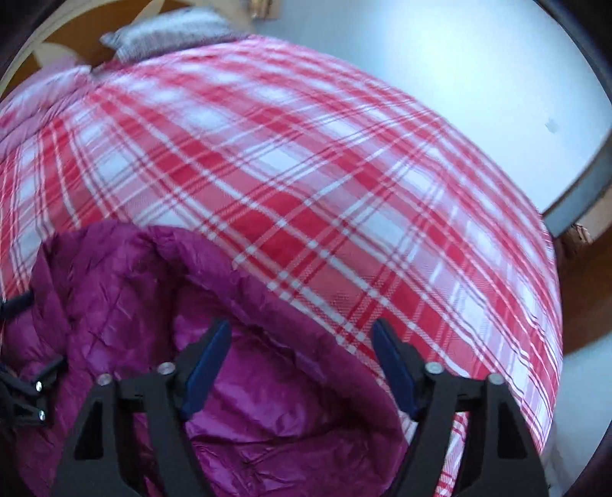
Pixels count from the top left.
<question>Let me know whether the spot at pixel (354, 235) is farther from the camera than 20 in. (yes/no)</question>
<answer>no</answer>
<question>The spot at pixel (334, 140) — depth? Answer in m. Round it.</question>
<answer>0.34 m</answer>
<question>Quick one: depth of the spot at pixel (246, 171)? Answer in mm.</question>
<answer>265 mm</answer>
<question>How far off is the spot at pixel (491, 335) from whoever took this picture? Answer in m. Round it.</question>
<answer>0.23 m</answer>
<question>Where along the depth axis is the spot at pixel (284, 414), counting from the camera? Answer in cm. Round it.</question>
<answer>14 cm</answer>
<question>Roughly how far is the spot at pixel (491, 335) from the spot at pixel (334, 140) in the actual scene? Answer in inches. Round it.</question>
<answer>15 in</answer>
